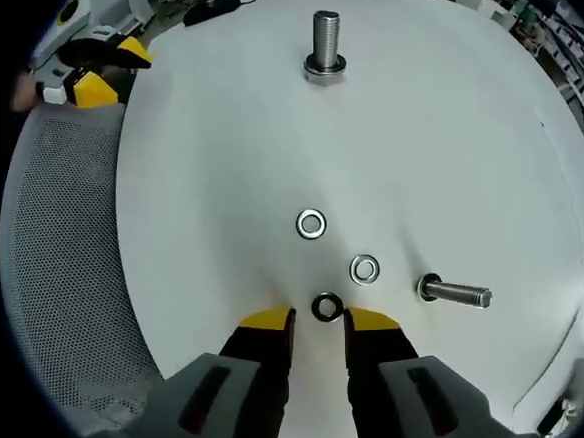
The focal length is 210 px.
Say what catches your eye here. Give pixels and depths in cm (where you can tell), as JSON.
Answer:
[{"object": "loose bolt", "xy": [456, 293], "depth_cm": 8.0}, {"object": "grey mesh chair", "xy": [56, 277]}, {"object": "threaded stud", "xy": [325, 43], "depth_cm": 12.0}]

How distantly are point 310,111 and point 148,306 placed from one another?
8.26 inches

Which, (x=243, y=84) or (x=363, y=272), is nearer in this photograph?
(x=363, y=272)

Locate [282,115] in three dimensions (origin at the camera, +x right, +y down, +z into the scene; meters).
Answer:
(-0.009, -0.083, 0.155)

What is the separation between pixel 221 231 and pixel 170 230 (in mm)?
47

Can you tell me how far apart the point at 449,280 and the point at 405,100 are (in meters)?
0.157

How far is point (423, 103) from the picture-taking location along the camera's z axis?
14.6cm

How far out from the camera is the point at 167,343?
12.9 cm

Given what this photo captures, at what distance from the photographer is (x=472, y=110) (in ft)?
0.461

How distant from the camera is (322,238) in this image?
0.133 meters

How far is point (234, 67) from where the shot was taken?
0.584 feet

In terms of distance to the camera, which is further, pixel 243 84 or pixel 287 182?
pixel 243 84

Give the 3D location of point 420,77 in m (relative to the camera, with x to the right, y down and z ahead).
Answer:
(0.131, -0.150, 0.154)

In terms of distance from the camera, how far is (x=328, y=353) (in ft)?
0.384

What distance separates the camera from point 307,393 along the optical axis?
112mm

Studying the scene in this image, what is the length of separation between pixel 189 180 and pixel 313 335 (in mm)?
145

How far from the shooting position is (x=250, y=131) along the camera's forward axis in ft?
0.509

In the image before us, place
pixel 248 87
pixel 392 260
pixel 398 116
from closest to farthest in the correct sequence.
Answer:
pixel 392 260 → pixel 398 116 → pixel 248 87
